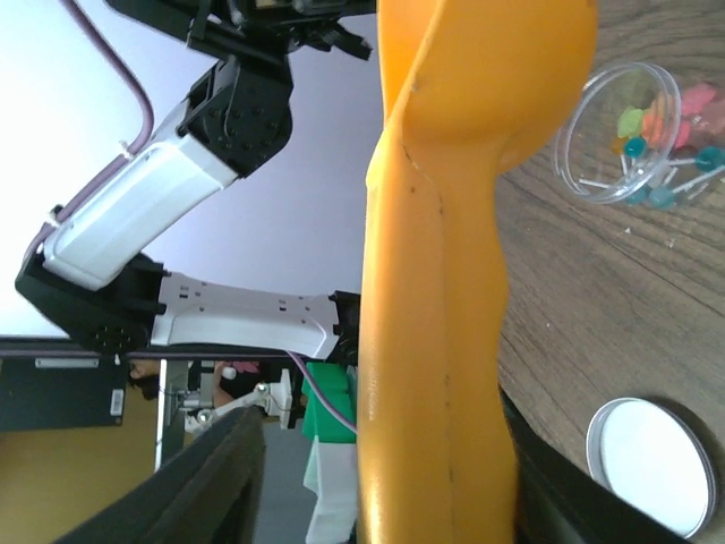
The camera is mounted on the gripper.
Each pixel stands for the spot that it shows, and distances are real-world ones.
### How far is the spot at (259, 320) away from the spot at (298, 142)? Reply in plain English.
37 cm

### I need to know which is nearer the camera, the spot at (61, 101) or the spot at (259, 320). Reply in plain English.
The nearer one is the spot at (259, 320).

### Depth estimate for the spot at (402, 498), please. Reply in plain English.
That's 7 cm.

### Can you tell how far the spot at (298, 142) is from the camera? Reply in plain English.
73 cm.

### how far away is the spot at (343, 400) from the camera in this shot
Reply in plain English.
Around 88 cm.

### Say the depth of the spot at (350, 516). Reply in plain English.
The spot at (350, 516) sits about 75 cm away.

